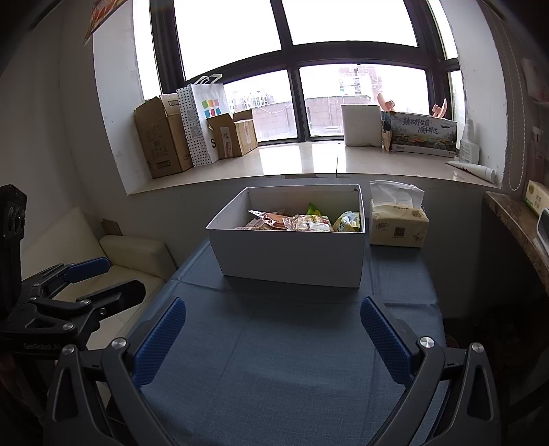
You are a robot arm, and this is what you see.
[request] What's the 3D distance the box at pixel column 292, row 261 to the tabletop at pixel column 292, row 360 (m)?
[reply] 0.169 meters.
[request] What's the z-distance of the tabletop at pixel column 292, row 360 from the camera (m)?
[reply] 0.268 meters.
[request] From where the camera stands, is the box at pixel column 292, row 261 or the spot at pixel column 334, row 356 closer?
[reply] The spot at pixel column 334, row 356.
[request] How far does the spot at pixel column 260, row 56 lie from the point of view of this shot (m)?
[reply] 0.779 meters.
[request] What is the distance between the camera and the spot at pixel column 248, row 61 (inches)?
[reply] 31.9 inches.
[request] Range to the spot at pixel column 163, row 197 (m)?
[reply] 0.751 meters.
